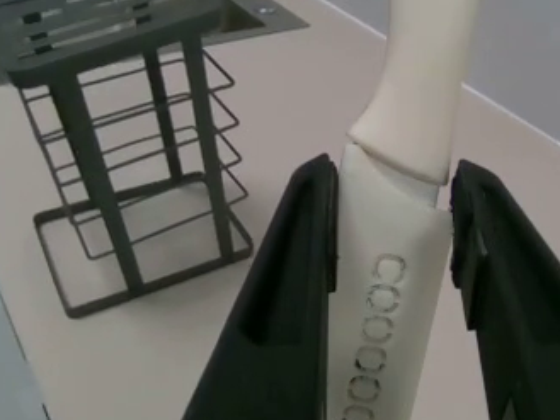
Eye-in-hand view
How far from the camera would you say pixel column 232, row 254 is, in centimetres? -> The camera is 46.1 centimetres from pixel column 232, row 254.
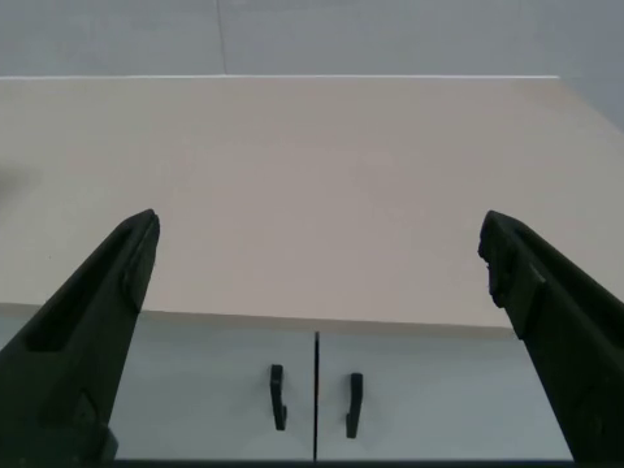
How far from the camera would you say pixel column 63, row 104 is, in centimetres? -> The camera is 67.7 centimetres from pixel column 63, row 104.
